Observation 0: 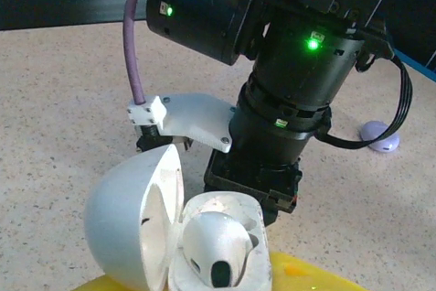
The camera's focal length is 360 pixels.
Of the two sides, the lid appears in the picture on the left.
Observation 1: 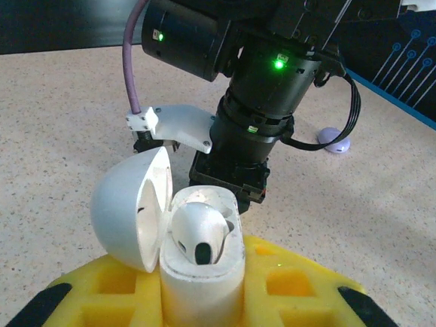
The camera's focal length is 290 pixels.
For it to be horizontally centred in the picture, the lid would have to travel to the right.
